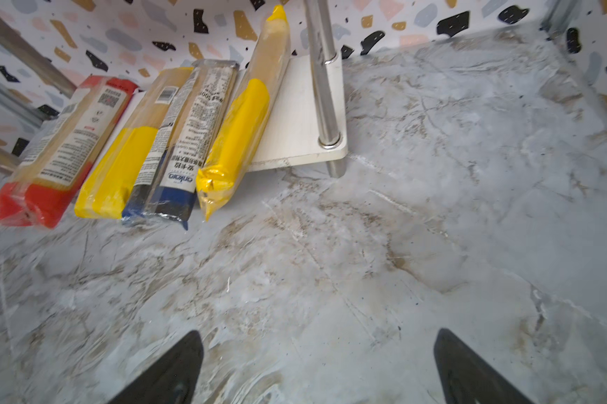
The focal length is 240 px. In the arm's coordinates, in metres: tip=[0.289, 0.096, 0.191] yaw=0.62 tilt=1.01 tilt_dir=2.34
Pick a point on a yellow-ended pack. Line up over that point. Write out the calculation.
Yellow-ended pack: pixel (108, 184)
Going straight down, the gripper lands at: (354, 349)
Offset right in the picture ≈ -0.290 m
Offset up in the picture ≈ 0.172 m
Picture right, in the arm's axes = (cos(yaw), sin(yaw)) = (cos(0.62), sin(0.62)) = (0.814, 0.581)
Picture up, in the arm's axes = (-sin(yaw), cos(yaw)) = (-0.581, 0.814)
Move = offset right × picture right + offset up × picture up = -0.290 × (0.814, 0.581) + 0.172 × (-0.581, 0.814) = (-0.336, -0.028) m
New position = tip + move = (0.289, 0.096) + (-0.336, -0.028) = (-0.047, 0.068) m
Distance to move = √((-0.336)² + (-0.028)²) = 0.337 m
Lined up before moving (within 0.02 m)? 0.337 ≥ 0.02, so no
